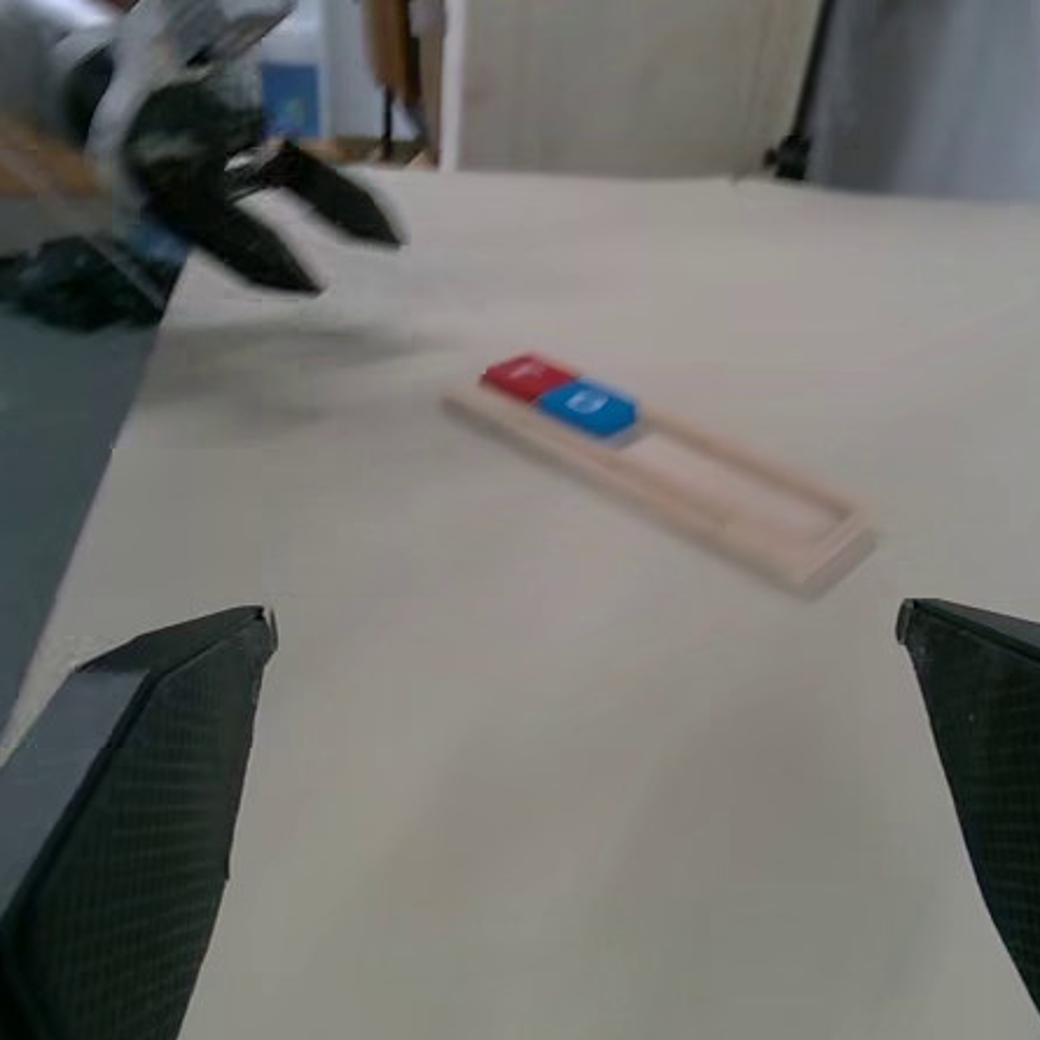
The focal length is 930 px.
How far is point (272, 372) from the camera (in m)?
0.404
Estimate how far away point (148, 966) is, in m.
0.070
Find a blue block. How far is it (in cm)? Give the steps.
Location: (590, 407)
Edges: (555, 390), (629, 424)
Apparent size = sqrt((629 - 555)^2 + (424 - 390)^2) = 81 px
Physical size ≈ 3.5 cm
Depth = focal length * physical size / apparent size = 930 * 3.5 / 81 = 40.2 cm
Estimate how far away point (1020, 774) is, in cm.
8.0
